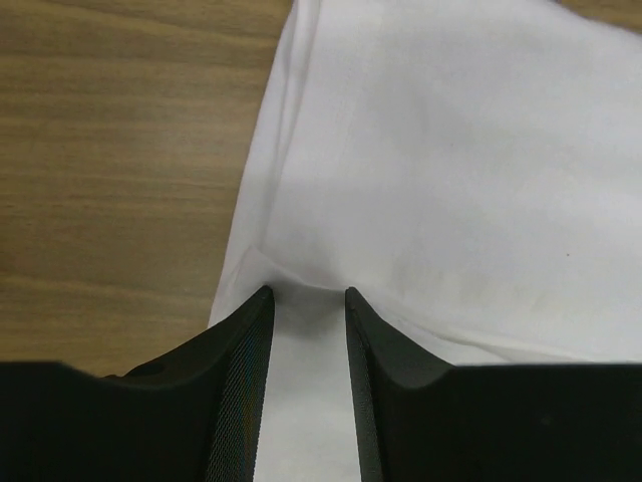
Question: Where is the white cloth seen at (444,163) left-right relative to the gripper fingers, and how far?
Answer: right: 0.053 m

Question: how much further forward from the gripper tips to the white cloth
Answer: 0.040 m

